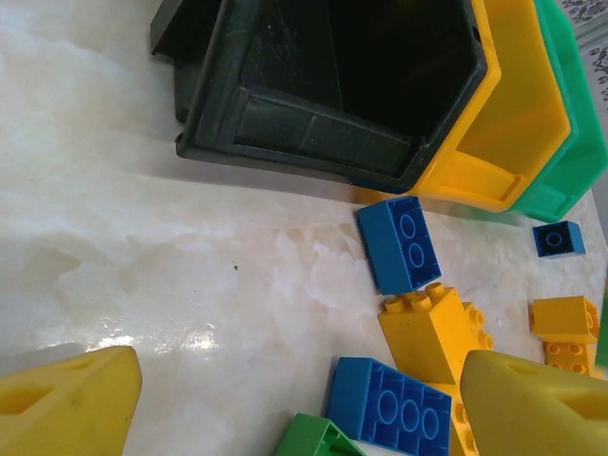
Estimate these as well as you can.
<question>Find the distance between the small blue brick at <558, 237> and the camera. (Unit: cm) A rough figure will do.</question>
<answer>37</answer>
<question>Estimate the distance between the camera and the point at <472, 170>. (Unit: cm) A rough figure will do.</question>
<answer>21</answer>
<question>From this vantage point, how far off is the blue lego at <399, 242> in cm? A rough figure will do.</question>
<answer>19</answer>
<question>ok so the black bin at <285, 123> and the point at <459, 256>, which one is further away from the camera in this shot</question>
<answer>point at <459, 256></answer>
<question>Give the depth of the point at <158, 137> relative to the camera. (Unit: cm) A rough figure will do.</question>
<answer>14</answer>
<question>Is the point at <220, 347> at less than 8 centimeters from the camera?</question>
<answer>No</answer>
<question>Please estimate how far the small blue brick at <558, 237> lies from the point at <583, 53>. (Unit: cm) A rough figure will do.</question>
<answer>55</answer>
